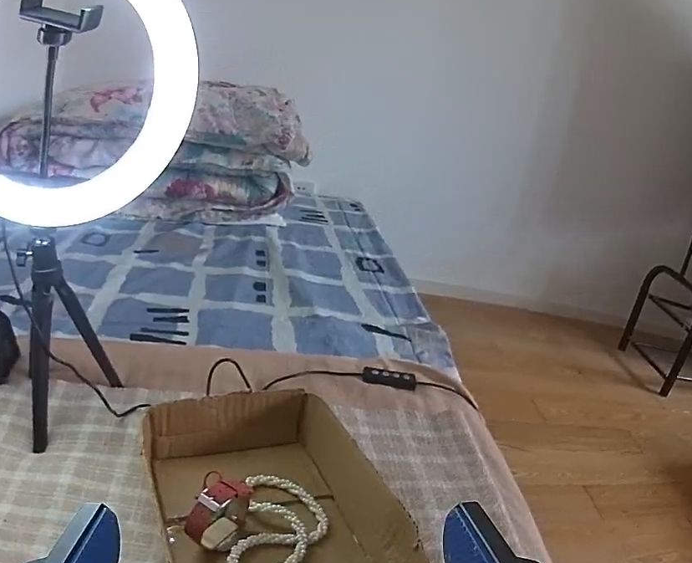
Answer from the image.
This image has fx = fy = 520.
The distance between the camera and the surface at 59,162 comes out to one hundred four centimetres.
Seen from the camera, of the surface at 520,47 and the surface at 426,298 the further one is the surface at 426,298.
In camera coordinates, the surface at 202,515 has a depth of thirty-three centimetres.
Judging by eye, the surface at 678,404 is one hundred forty-nine centimetres from the camera.
From the viewpoint of this photo, the surface at 145,217 is one hundred fifteen centimetres away.
The camera is separated from the surface at 373,543 by thirty-seven centimetres.
